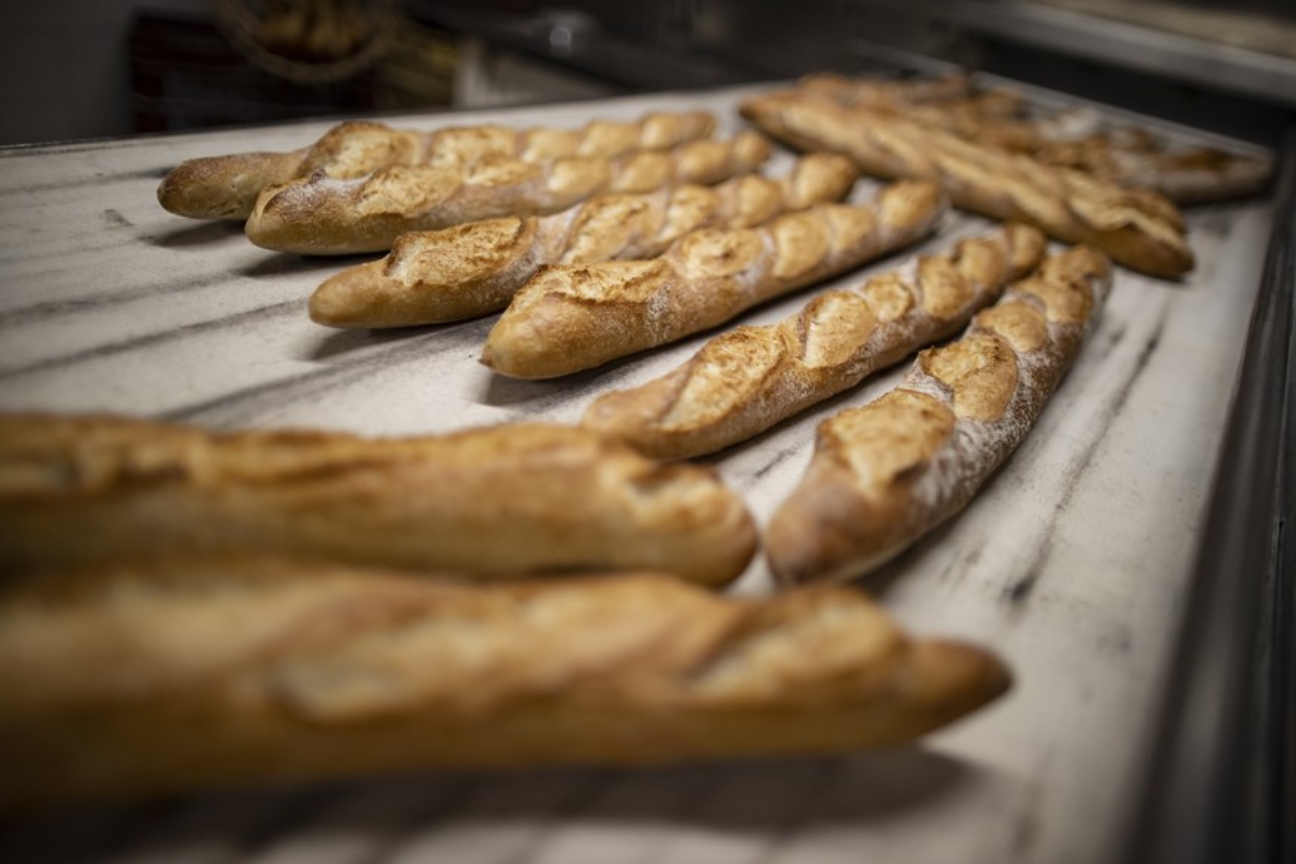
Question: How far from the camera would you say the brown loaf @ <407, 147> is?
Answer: 0.834 metres

